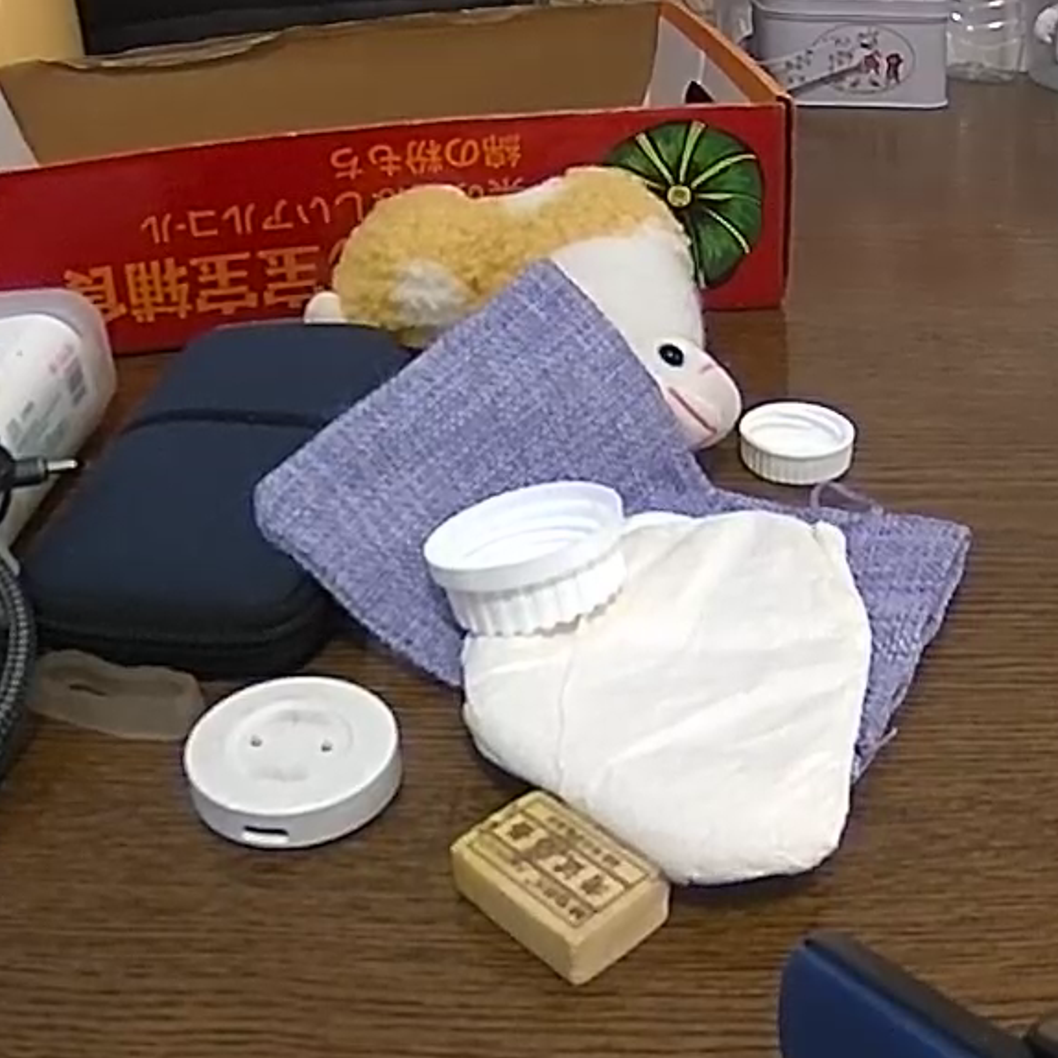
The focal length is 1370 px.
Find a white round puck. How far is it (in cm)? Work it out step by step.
Pixel: (288, 765)
Edges: (185, 763), (400, 763)
Span in the image = 400 - 185 = 215 px
Physical span ~ 4.1 cm
Depth = focal length * physical span / span in the image = 1370 * 4.1 / 215 = 26.1 cm
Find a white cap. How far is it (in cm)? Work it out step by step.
Pixel: (533, 557)
Edges: (440, 586), (621, 534)
Span in the image = sqrt((621 - 440)**2 + (586 - 534)**2) = 188 px
Physical span ~ 3.8 cm
Depth = focal length * physical span / span in the image = 1370 * 3.8 / 188 = 27.7 cm
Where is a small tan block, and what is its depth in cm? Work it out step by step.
Pixel: (542, 872)
Edges: (516, 938), (602, 827)
Span in the image = sqrt((602 - 516)**2 + (938 - 827)**2) = 140 px
Physical span ~ 2.4 cm
Depth = focal length * physical span / span in the image = 1370 * 2.4 / 140 = 23.5 cm
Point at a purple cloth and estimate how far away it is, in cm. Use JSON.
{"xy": [533, 391], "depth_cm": 30.9}
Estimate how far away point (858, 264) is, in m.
0.472
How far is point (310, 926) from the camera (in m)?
0.234
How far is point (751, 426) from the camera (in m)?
0.344
